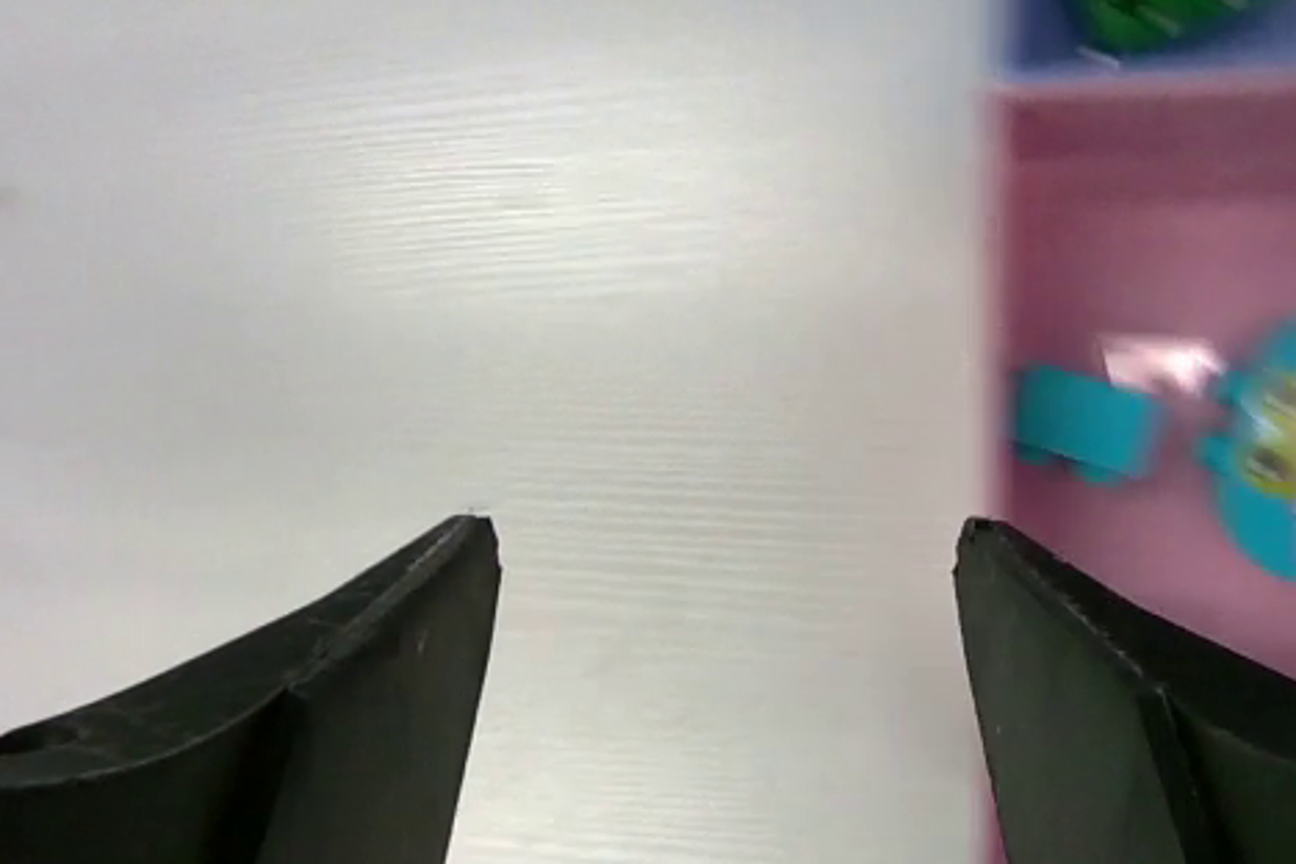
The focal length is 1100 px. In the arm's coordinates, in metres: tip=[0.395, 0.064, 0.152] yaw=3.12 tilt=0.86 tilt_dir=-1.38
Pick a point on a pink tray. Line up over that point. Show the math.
Pink tray: at (1208, 206)
Spot straight below the gripper: (866, 455)
Error right in the image ≈ 0.086 m
Error up in the image ≈ 0.064 m
Image right, in the arm's axes = (cos(yaw), sin(yaw)) = (cos(3.12), sin(3.12)) = (-1.000, 0.022)
Image up, in the arm's axes = (-sin(yaw), cos(yaw)) = (-0.022, -1.000)
Move = error right × image right + error up × image up = 0.086 × (-1.000, 0.022) + 0.064 × (-0.022, -1.000) = (-0.087, -0.062) m
Target = tip + move = (0.395, 0.064) + (-0.087, -0.062) = (0.308, 0.002) m
Distance to move = √((-0.087)² + (-0.062)²) = 0.107 m
Lined up before the move (within 0.02 m)? 0.107 ≥ 0.02, so no
